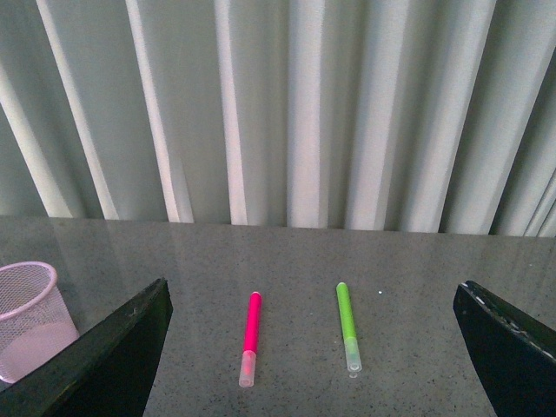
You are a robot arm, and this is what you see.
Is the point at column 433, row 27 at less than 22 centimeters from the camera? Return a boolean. false
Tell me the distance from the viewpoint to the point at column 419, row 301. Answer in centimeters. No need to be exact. 47 centimeters
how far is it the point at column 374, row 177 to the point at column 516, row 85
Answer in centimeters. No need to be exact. 23 centimeters
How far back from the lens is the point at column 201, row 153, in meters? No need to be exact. 0.62 meters
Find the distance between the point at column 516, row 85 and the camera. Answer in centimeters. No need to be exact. 48 centimeters
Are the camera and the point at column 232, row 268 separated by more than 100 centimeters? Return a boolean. false
